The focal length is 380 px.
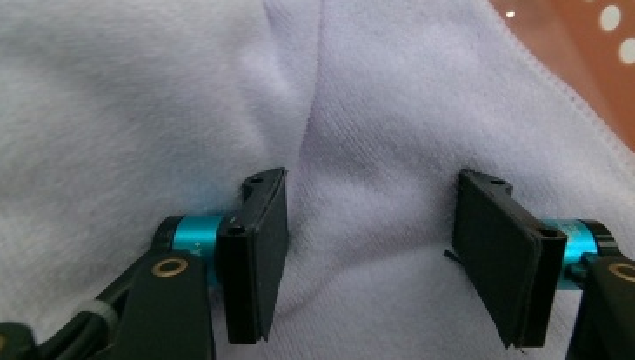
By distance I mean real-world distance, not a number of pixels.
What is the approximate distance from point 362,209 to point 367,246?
12 mm

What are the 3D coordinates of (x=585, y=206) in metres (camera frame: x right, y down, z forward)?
(0.081, 0.008, 0.109)

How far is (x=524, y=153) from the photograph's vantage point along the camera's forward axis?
0.114 meters

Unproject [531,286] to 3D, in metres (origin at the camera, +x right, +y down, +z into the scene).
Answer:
(0.041, 0.020, 0.070)

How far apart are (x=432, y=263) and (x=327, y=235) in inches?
1.35

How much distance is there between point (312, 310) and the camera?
0.111 m

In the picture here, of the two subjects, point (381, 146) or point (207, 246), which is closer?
point (207, 246)

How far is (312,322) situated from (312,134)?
5.9cm

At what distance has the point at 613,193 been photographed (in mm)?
111

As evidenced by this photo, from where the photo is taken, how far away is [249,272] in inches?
2.95

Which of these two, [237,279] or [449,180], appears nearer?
[237,279]

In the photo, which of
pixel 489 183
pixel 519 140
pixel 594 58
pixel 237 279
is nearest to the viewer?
pixel 237 279

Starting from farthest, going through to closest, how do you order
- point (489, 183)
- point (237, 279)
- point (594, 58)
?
point (594, 58) > point (489, 183) > point (237, 279)

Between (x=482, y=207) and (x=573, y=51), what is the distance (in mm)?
115

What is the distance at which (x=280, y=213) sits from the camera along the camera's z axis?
0.311ft

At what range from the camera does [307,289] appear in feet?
0.368

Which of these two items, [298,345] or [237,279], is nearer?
[237,279]

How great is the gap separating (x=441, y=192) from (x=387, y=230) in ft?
0.070

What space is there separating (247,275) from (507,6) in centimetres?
16.7

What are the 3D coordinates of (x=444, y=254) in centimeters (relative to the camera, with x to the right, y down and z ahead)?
(4.0, 2.4, 11.8)

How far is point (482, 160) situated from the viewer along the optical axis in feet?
0.382

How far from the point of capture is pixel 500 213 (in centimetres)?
8.2

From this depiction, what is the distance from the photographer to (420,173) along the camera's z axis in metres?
0.121
